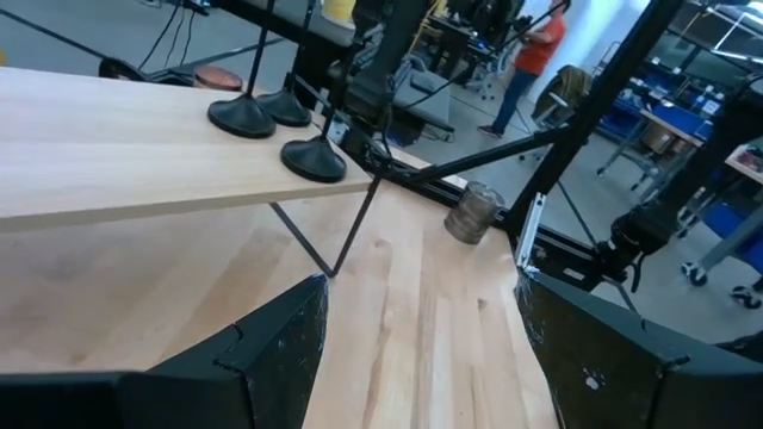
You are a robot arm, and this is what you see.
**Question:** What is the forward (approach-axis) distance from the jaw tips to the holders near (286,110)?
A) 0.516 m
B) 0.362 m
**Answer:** B

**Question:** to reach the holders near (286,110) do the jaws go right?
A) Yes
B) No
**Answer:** B

